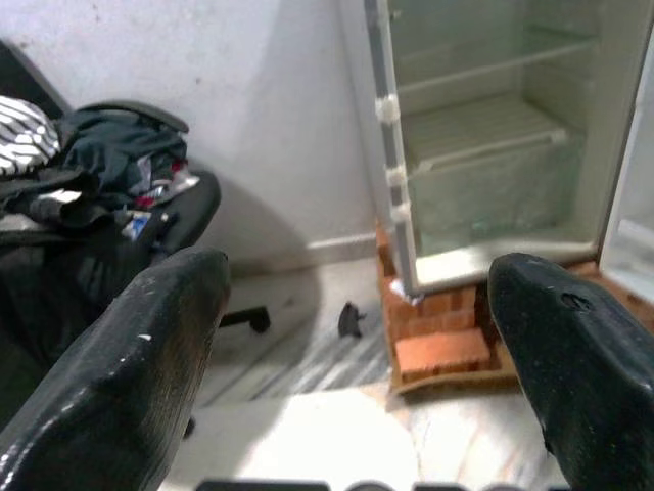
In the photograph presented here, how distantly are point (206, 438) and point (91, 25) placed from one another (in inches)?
39.72

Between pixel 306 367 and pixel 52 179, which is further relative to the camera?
pixel 306 367

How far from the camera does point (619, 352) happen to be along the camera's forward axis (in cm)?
6.0

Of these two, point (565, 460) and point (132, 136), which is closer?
point (565, 460)

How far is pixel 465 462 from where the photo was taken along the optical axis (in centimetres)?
80.7

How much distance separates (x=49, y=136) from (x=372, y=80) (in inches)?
25.67

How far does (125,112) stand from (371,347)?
84.2 centimetres

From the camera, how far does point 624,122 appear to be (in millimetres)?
710

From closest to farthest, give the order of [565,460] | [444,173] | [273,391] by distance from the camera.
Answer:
[565,460] < [444,173] < [273,391]

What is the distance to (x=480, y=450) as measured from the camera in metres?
0.82

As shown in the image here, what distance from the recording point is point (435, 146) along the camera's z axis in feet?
2.82

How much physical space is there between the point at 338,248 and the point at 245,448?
63.6 cm

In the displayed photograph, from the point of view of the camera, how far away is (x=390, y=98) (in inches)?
25.81

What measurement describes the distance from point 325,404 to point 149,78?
914mm

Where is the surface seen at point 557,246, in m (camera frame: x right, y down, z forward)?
(0.500, 0.002, 0.892)

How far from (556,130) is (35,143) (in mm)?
1014

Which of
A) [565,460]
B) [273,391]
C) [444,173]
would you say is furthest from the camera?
[273,391]

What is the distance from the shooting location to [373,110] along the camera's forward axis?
73.4 centimetres

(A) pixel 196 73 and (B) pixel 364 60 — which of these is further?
(A) pixel 196 73

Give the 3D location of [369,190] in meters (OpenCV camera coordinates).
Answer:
(0.125, -0.159, 1.216)

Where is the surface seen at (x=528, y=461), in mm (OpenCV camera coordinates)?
(387, 413, 784)

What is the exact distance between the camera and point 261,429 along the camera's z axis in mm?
957

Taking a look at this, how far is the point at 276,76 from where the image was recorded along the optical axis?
3.401 feet
